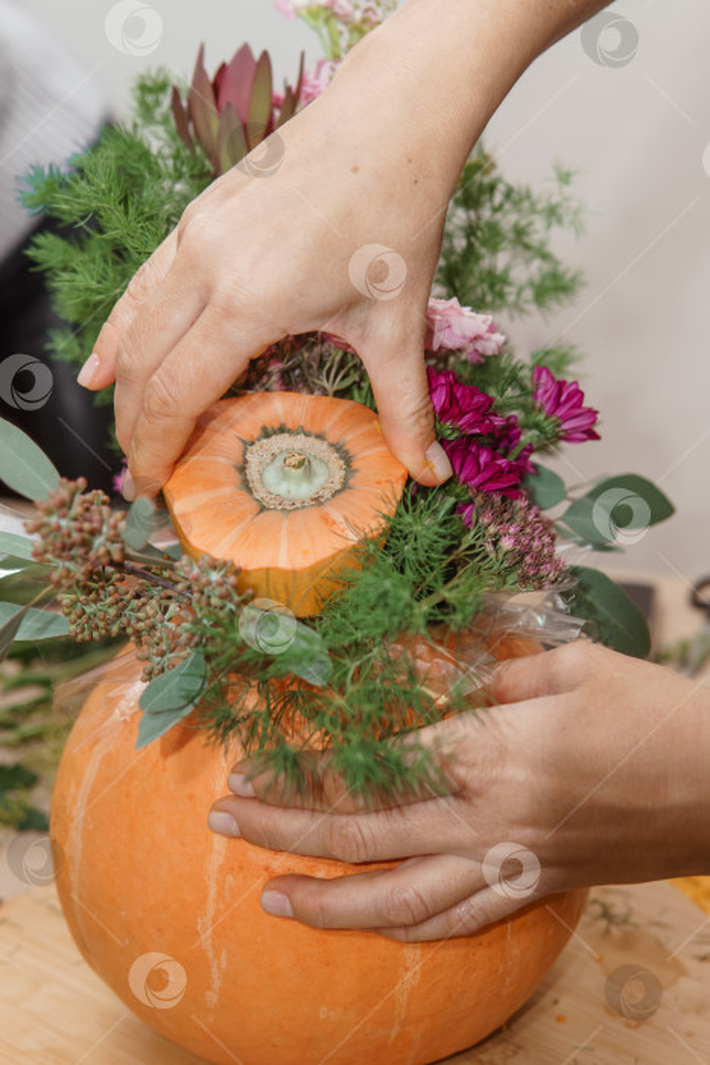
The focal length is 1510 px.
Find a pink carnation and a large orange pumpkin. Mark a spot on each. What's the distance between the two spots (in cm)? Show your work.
Pink carnation: at (461, 330), depth ≈ 57.8 cm
Large orange pumpkin: at (225, 936), depth ≈ 53.6 cm
Difference across the image ≈ 23.7 cm
Depth difference = 57.8 - 53.6 = 4.2 cm
Straight-line distance = √(difference across the image² + depth difference²) = √(23.7² + 4.2²) = 24.1 cm
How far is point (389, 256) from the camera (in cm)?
54.3
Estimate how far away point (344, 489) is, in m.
0.541
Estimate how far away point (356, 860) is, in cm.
53.0
